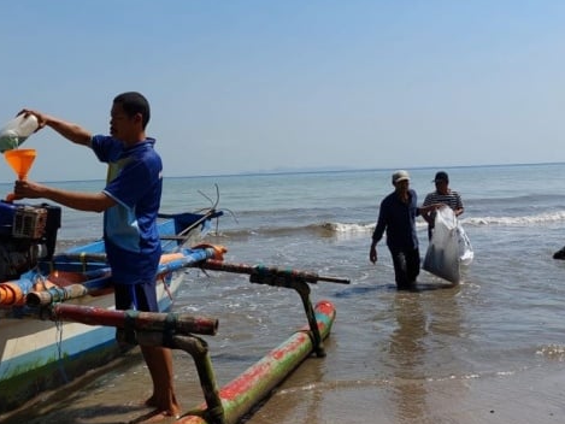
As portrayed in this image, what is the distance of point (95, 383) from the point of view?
5320mm

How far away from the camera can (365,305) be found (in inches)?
327

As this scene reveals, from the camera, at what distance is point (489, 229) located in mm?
20127

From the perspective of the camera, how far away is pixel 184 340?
334cm

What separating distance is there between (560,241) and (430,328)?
33.2 feet

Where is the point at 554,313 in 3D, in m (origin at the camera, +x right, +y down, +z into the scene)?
(3.04, 1.14, 7.48)

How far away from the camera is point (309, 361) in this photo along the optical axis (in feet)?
19.0

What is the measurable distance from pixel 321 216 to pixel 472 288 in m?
17.8

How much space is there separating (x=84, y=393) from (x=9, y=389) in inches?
30.0

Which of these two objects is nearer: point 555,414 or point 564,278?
point 555,414

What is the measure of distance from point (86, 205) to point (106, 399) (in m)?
2.04

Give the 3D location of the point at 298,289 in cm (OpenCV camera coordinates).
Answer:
(14, 70, 591)

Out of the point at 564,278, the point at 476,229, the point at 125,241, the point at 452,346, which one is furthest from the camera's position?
the point at 476,229

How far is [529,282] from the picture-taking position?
9.68 meters

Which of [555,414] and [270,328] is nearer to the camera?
[555,414]

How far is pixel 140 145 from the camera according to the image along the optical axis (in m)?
3.91

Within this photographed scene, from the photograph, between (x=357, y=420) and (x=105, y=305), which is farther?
(x=105, y=305)

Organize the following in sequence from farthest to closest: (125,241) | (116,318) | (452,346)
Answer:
(452,346) > (125,241) > (116,318)

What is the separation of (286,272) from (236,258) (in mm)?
8691

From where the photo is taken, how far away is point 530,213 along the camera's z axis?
26742 millimetres

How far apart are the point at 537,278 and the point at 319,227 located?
12069mm

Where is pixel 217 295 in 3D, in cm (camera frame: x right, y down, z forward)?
(-93, 120, 932)

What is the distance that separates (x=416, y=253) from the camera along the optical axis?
30.3ft
